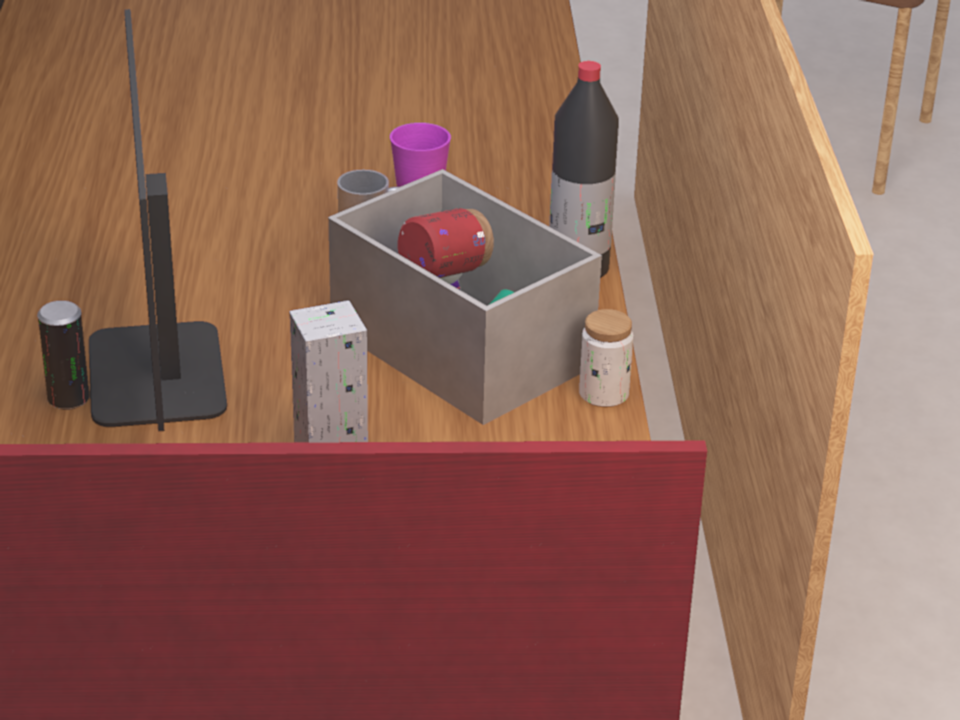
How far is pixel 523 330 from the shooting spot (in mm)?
2546

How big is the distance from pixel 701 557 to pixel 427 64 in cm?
93.9

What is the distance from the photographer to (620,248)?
13.752 ft

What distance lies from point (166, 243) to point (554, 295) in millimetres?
484

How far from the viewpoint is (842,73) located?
4901mm

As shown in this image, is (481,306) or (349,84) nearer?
(481,306)

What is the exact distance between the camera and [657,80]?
156.87 inches

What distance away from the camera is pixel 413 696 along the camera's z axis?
2346 mm

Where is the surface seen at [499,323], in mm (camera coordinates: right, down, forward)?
(24, -45, 2506)

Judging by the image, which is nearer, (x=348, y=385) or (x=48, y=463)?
(x=48, y=463)

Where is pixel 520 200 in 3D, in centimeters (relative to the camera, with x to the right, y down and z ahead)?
(6.0, -23.8, 305.4)

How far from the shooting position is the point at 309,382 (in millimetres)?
2403

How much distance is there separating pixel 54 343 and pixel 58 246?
42.5 centimetres

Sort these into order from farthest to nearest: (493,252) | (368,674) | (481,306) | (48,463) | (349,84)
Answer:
(349,84)
(493,252)
(481,306)
(368,674)
(48,463)

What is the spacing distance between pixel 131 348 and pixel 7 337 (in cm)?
17.4

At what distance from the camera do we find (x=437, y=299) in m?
2.544

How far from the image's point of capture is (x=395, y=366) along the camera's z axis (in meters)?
2.670
